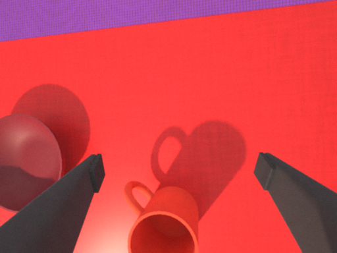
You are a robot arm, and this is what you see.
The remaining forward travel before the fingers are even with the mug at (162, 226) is 8.7 cm.
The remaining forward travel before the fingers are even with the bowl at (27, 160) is 16.7 cm.
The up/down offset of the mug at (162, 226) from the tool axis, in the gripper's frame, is 18.5 cm down.
